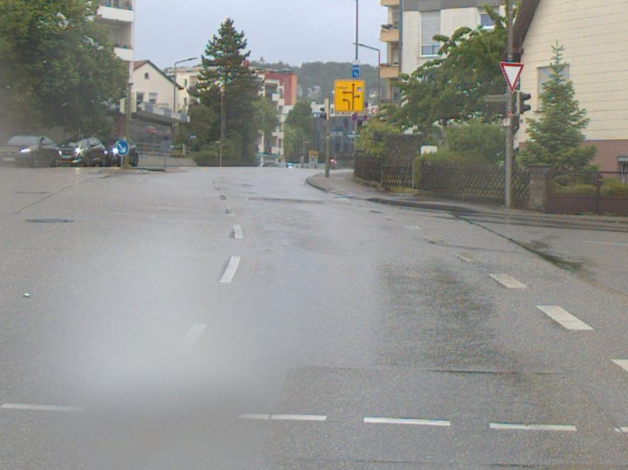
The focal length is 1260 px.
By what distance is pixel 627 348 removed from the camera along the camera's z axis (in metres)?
9.74

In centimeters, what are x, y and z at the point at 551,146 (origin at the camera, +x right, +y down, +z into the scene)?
(607, -216, 3178)

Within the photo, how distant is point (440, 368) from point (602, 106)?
27.2 metres

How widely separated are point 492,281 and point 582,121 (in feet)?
60.8

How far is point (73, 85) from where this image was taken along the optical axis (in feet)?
240

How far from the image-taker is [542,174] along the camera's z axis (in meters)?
30.7

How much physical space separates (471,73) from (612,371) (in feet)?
110

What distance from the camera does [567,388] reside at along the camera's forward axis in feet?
27.0

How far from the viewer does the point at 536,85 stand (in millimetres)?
37685

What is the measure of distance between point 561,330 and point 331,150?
52160mm

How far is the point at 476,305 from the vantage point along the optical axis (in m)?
12.1

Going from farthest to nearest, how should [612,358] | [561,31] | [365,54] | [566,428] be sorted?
[365,54]
[561,31]
[612,358]
[566,428]

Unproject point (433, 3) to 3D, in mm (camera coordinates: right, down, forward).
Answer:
(6080, -11301, 63668)

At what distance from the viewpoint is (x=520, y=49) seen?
38065mm

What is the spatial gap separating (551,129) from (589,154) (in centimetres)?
116

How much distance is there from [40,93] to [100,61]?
3.95m

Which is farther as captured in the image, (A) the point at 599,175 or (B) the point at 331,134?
(B) the point at 331,134

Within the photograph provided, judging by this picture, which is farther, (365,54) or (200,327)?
(365,54)

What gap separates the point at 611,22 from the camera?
34.2 m

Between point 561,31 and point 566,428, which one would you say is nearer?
point 566,428

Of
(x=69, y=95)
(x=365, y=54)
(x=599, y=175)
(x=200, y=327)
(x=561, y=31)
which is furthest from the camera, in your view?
(x=69, y=95)

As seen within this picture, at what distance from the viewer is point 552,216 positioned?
2830 cm

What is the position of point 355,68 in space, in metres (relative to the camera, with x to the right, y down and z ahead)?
(2.04, -7.89, 62.27)
